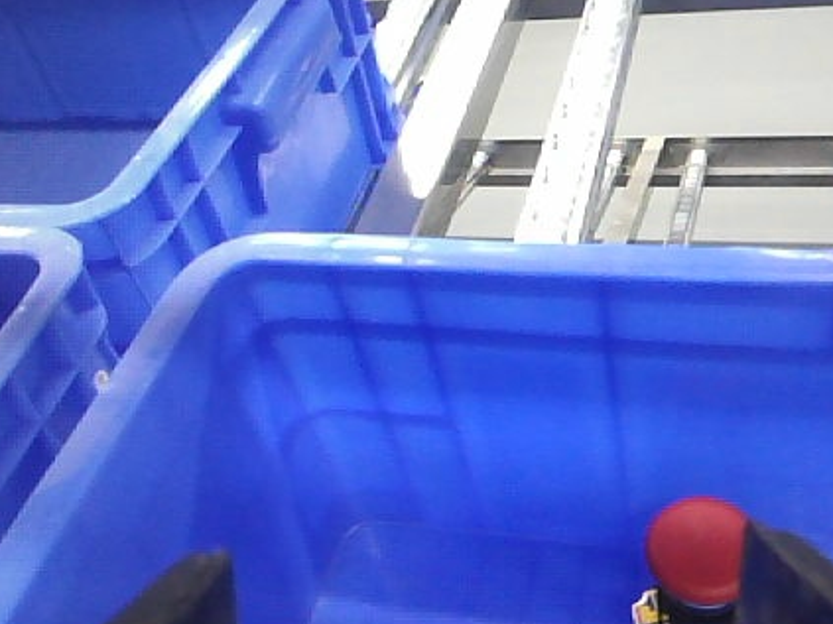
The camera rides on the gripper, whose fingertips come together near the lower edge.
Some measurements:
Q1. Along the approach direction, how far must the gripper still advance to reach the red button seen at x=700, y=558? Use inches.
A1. around 6.6 inches

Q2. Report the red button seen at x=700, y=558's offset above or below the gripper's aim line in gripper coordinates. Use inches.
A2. 3.9 inches down

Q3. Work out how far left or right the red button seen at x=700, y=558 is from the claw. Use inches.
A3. 2.8 inches right

